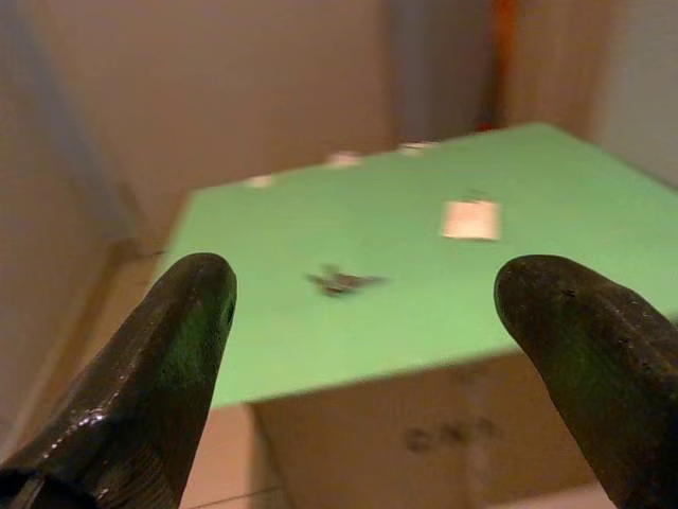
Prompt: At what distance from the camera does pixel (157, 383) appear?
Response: Around 6.3 centimetres

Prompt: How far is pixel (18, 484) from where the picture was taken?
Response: Around 5.0 centimetres

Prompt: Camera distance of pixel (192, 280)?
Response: Around 8.3 centimetres

